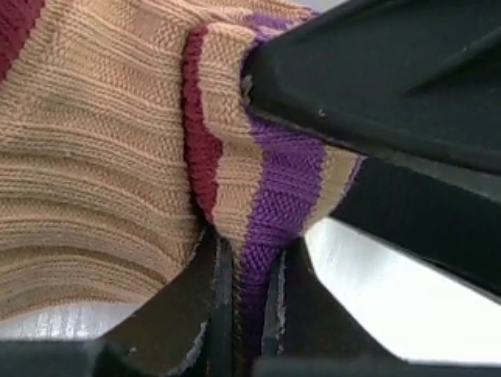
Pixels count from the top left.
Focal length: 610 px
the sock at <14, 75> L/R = Left
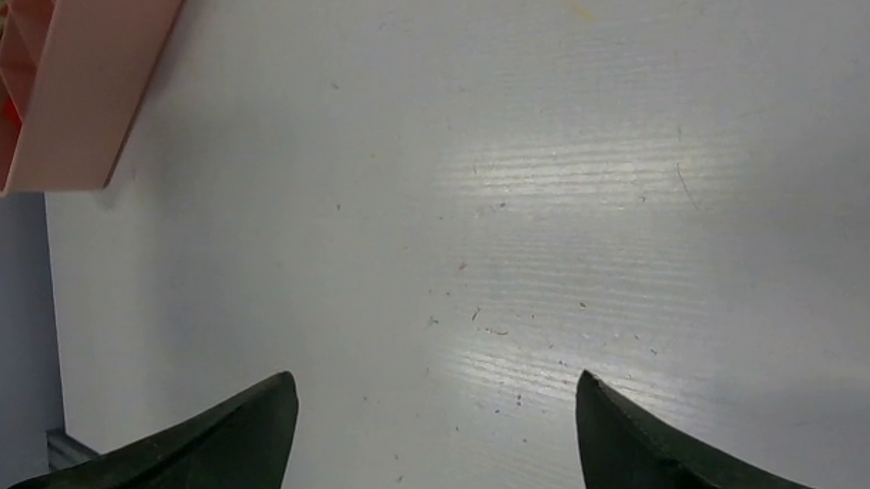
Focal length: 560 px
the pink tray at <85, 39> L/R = Left
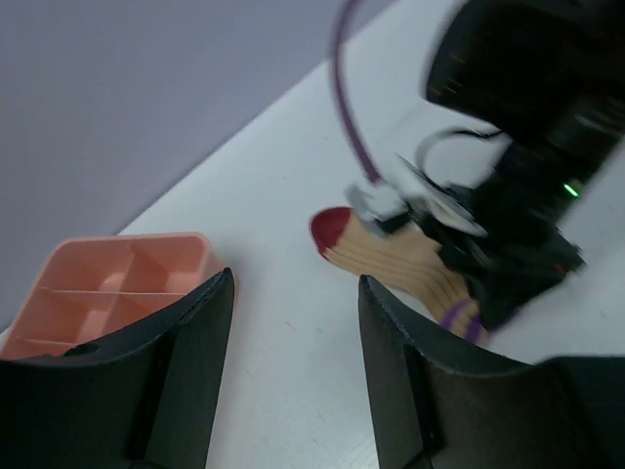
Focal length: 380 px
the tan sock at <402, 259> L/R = Right
